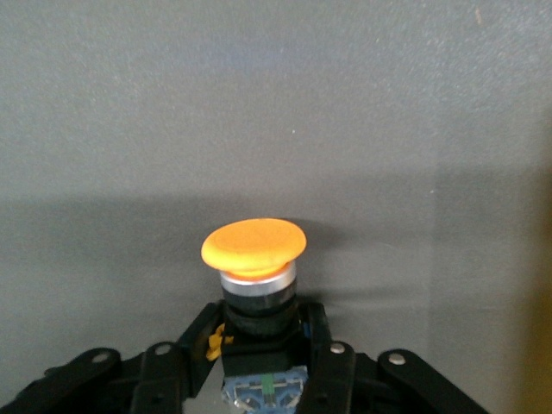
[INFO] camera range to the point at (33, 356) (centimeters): 17
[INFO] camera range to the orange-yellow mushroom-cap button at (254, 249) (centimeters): 13
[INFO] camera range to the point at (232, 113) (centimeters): 14
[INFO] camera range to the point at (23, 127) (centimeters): 15
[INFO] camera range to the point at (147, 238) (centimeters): 15
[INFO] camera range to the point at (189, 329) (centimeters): 13
